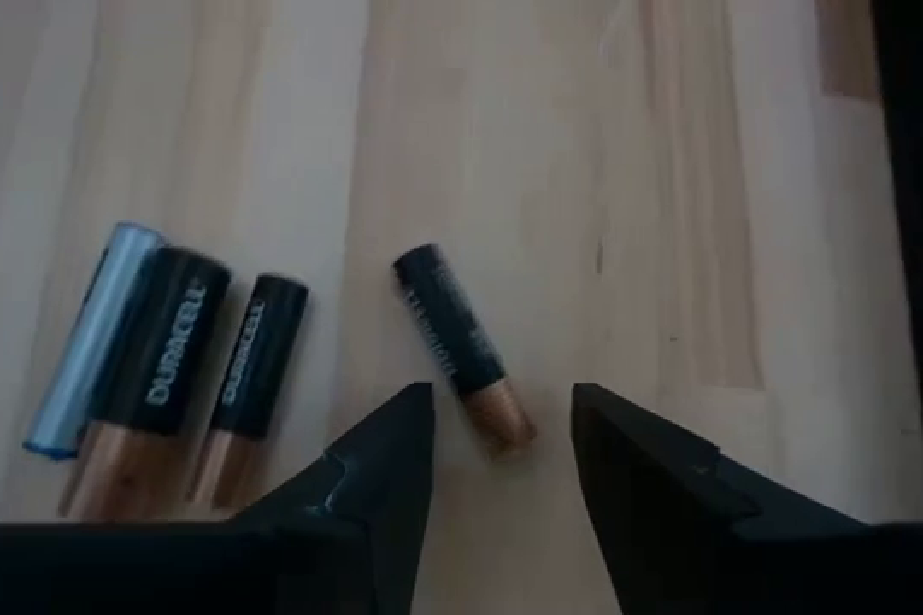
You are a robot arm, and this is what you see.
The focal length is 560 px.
Which way, right or left in the camera's view, would the silvery-blue battery at (82, 374) move if kicked on the side turned toward the Duracell battery at (458, 340)?
left
If the camera image were accidentally flipped horizontally twice, which side of the gripper would the silvery-blue battery at (82, 374) be on, left or right?
left
